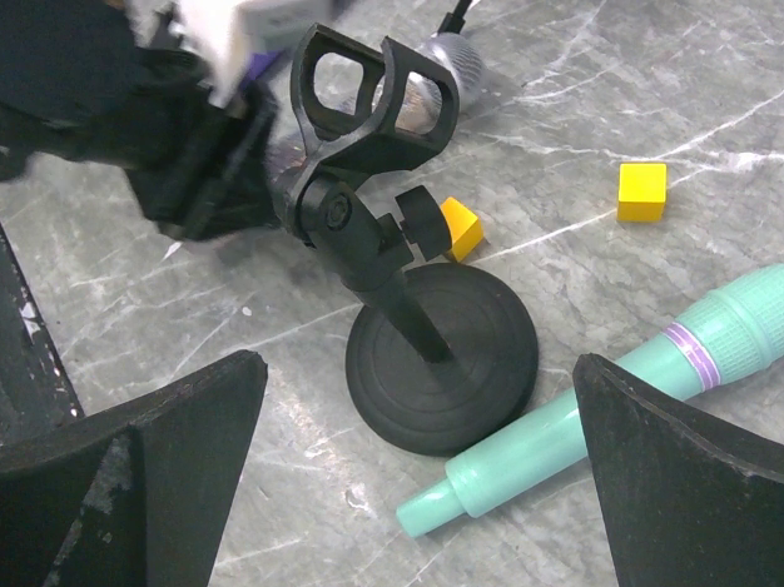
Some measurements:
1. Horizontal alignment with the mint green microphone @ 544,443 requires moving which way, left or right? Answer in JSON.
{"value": "right"}
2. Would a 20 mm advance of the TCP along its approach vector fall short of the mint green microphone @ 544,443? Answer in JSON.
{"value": true}
